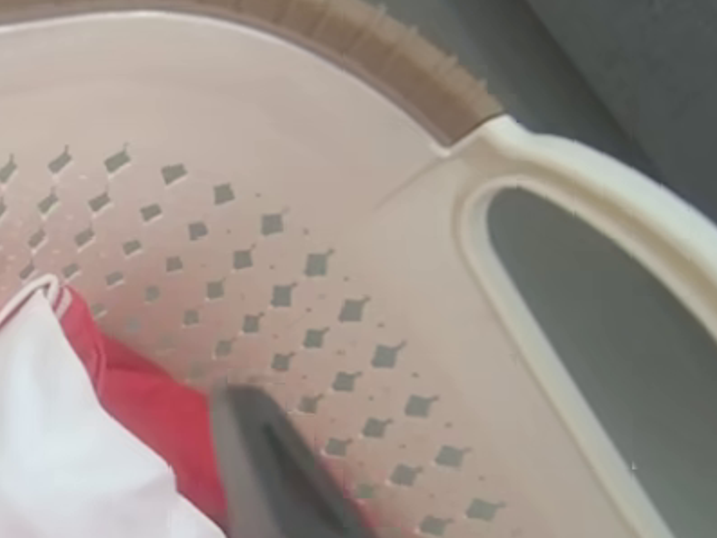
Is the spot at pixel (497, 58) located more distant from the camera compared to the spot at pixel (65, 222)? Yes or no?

Yes.

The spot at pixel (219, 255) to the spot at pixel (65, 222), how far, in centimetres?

3.7 centimeters.

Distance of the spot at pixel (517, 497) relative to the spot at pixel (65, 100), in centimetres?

11.6 centimeters.

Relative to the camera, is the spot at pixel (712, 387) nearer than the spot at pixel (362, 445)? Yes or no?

No.

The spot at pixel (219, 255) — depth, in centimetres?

20.0 centimeters.

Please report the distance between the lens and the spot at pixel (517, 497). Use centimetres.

17.3 centimeters.

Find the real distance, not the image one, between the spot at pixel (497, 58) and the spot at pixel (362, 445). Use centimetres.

24.1 centimeters.

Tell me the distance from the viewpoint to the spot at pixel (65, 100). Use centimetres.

17.9 centimeters.

